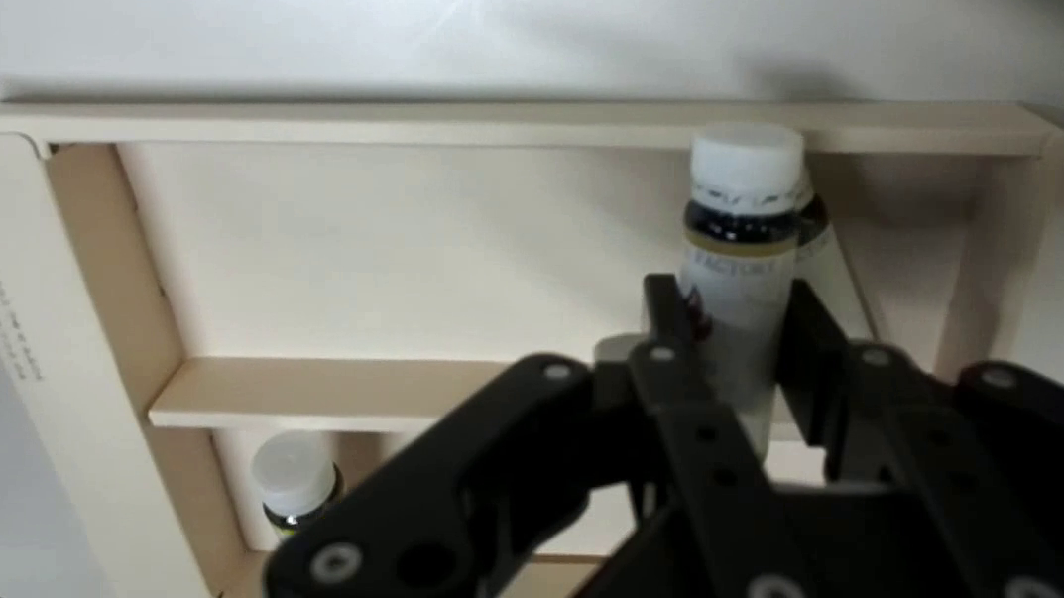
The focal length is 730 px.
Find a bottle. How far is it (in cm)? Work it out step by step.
Position in the image: (747, 153)
Endpoints: (679, 284), (789, 291)
Span in the image = √((789 - 679)² + (291 - 284)²) = 110 px
True span ≈ 2.3 cm
Distance from the camera = focal length × true span / span in the image = 730 × 2.3 / 110 = 15.3 cm
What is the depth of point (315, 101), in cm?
20.1
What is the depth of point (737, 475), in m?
0.090
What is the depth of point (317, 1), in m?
0.189
